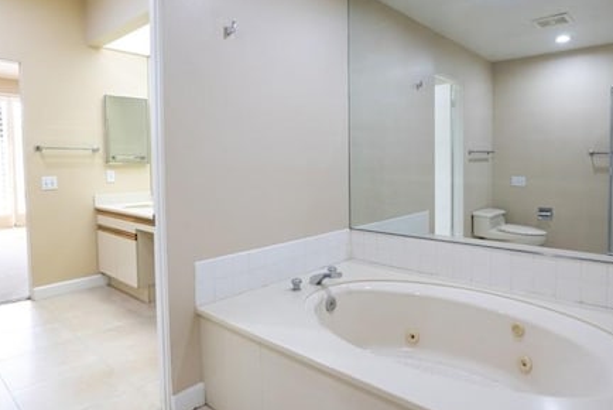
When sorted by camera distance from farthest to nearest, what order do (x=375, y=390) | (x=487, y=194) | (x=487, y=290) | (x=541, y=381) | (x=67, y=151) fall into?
1. (x=67, y=151)
2. (x=487, y=194)
3. (x=487, y=290)
4. (x=541, y=381)
5. (x=375, y=390)

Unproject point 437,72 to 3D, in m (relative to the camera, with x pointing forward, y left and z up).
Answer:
(2.91, -1.04, 1.05)

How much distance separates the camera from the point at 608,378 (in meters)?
1.45

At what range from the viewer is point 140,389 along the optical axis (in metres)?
2.27

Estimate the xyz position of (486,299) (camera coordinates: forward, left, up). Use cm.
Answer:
(209, -100, -51)

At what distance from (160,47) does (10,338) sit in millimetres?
2448

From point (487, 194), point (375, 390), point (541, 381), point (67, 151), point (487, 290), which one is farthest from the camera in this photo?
point (67, 151)

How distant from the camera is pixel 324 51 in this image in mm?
2621

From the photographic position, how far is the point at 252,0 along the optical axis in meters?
2.16

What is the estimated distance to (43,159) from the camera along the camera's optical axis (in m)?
3.62

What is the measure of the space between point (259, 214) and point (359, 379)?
1191 millimetres

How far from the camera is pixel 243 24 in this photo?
2133mm

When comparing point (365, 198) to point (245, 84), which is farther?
point (365, 198)

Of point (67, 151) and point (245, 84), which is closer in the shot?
point (245, 84)

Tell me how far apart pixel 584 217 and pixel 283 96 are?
2.01m

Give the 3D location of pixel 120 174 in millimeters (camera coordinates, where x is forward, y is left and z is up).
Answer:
(4168, 1950, 335)

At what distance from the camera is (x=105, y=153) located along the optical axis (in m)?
4.02

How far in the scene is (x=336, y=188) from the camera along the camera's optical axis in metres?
2.81

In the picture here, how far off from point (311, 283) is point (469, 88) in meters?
1.90

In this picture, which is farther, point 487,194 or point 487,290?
point 487,194

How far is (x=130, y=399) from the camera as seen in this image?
218 centimetres

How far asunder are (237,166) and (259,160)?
0.51ft

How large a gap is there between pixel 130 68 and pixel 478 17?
135 inches
